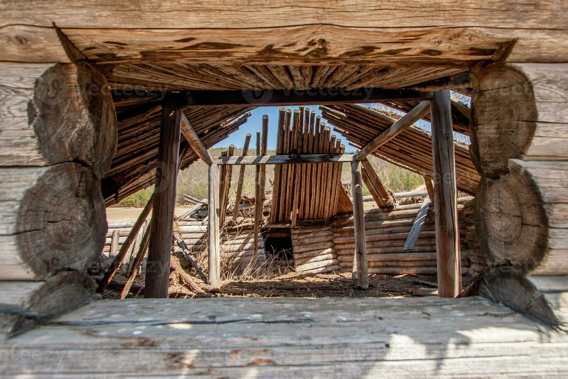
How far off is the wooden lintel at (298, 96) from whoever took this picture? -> The depth is 325.8 centimeters.
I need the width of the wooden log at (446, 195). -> Something like 18.1 centimeters.
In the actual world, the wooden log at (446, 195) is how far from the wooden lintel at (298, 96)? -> I'd say 148.3 centimeters.
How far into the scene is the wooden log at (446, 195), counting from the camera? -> I'd say 308.9 centimeters.
